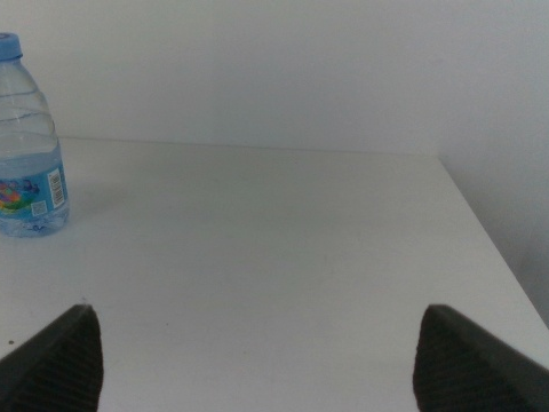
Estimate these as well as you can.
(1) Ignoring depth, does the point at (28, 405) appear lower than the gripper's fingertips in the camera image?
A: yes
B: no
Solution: A
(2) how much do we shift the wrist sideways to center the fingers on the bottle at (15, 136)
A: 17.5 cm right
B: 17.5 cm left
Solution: B
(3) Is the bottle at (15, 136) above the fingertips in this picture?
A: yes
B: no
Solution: A
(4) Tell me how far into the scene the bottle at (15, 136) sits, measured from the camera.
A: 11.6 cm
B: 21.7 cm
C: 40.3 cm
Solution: C
